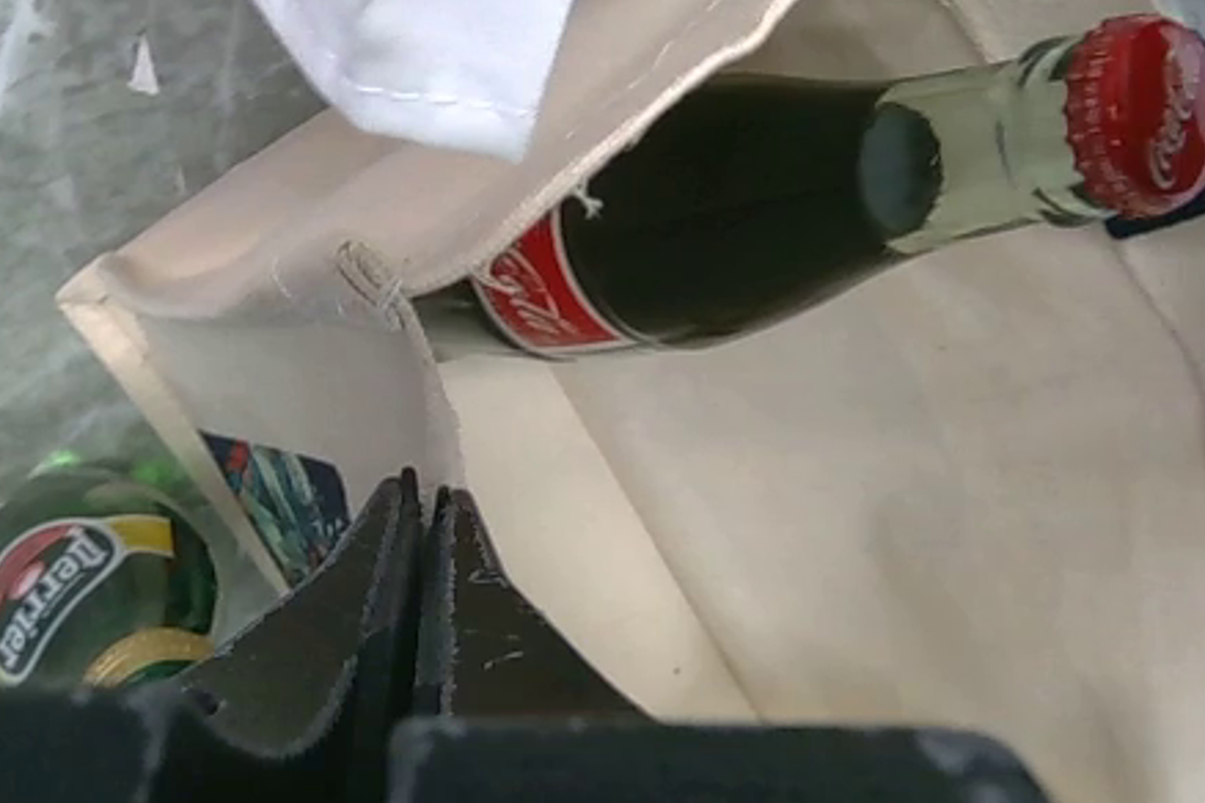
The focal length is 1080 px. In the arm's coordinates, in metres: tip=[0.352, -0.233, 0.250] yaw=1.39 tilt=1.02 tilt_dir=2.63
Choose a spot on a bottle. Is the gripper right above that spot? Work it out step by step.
Bottle: pixel (768, 193)
Going straight down, the gripper lands at: (134, 465)
Offset right in the picture ≈ 0.075 m
Offset up in the picture ≈ 0.055 m
Picture right, in the arm's axes = (cos(yaw), sin(yaw)) = (cos(1.39), sin(1.39)) = (0.180, 0.984)
Picture up, in the arm's axes = (-sin(yaw), cos(yaw)) = (-0.984, 0.180)
Move = offset right × picture right + offset up × picture up = 0.075 × (0.180, 0.984) + 0.055 × (-0.984, 0.180) = (-0.041, 0.084) m
Target = tip + move = (0.352, -0.233) + (-0.041, 0.084) = (0.311, -0.149) m
Length of the move = √((-0.041)² + 0.084²) = 0.093 m
Lined up (within 0.02 m)? 0.093 ≥ 0.02, so no
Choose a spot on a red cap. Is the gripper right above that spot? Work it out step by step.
Red cap: pixel (1143, 78)
Going straight down, the gripper lands at: (134, 465)
Offset right in the picture ≈ 0.081 m
Offset up in the picture ≈ 0.058 m
Picture right, in the arm's axes = (cos(yaw), sin(yaw)) = (cos(1.39), sin(1.39)) = (0.180, 0.984)
Picture up, in the arm's axes = (-sin(yaw), cos(yaw)) = (-0.984, 0.180)
Move = offset right × picture right + offset up × picture up = 0.081 × (0.180, 0.984) + 0.058 × (-0.984, 0.180) = (-0.042, 0.090) m
Target = tip + move = (0.352, -0.233) + (-0.042, 0.090) = (0.310, -0.143) m
Length of the move = √((-0.042)² + 0.090²) = 0.099 m
Lined up (within 0.02 m)? 0.099 ≥ 0.02, so no
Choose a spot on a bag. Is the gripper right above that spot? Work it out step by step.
Bag: pixel (1024, 496)
Going straight down, the gripper lands at: (134, 465)
Offset right in the picture ≈ 0.206 m
Offset up in the picture ≈ -0.004 m
Picture right, in the arm's axes = (cos(yaw), sin(yaw)) = (cos(1.39), sin(1.39)) = (0.180, 0.984)
Picture up, in the arm's axes = (-sin(yaw), cos(yaw)) = (-0.984, 0.180)
Move = offset right × picture right + offset up × picture up = 0.206 × (0.180, 0.984) + (-0.004) × (-0.984, 0.180) = (0.041, 0.202) m
Target = tip + move = (0.352, -0.233) + (0.041, 0.202) = (0.393, -0.031) m
Length of the move = √(0.041² + 0.202²) = 0.206 m
Lined up (within 0.02 m)? 0.206 ≥ 0.02, so no
